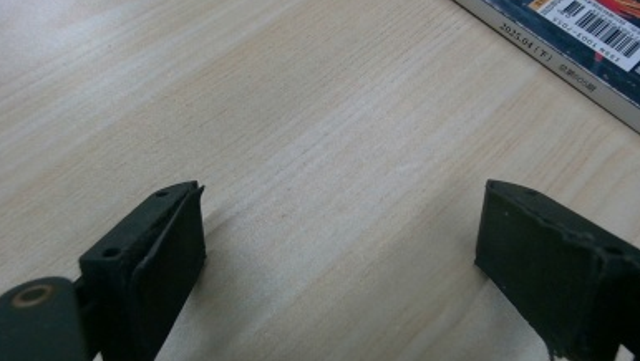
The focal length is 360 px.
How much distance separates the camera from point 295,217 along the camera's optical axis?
106 mm

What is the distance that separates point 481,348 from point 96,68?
15.0 cm

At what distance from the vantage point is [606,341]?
0.06 meters

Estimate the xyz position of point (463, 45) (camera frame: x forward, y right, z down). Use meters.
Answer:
(0.132, 0.053, -0.050)

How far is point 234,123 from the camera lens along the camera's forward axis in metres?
0.12

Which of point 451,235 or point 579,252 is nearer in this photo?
point 579,252

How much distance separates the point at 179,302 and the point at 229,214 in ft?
0.11

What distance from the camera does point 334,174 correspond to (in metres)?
0.11

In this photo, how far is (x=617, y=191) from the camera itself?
11.2 cm

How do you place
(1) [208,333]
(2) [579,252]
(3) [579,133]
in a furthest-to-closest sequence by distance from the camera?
(3) [579,133] → (1) [208,333] → (2) [579,252]

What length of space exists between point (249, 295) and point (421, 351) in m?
0.05

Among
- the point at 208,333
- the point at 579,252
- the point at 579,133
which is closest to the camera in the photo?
the point at 579,252

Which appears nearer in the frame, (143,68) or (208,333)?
(208,333)

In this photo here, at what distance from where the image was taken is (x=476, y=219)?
108mm

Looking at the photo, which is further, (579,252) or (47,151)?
(47,151)

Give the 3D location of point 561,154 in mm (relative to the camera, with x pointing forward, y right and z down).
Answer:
(116, 77, -8)

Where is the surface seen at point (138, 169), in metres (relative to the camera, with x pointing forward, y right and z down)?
(0.111, -0.057, -0.003)

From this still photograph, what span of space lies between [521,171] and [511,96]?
0.03 meters

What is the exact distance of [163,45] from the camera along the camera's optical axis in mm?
129

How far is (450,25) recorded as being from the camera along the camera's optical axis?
0.444 feet

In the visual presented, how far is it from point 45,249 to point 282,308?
2.77 inches

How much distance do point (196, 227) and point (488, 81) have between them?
10.7cm

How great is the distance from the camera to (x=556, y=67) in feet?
0.41
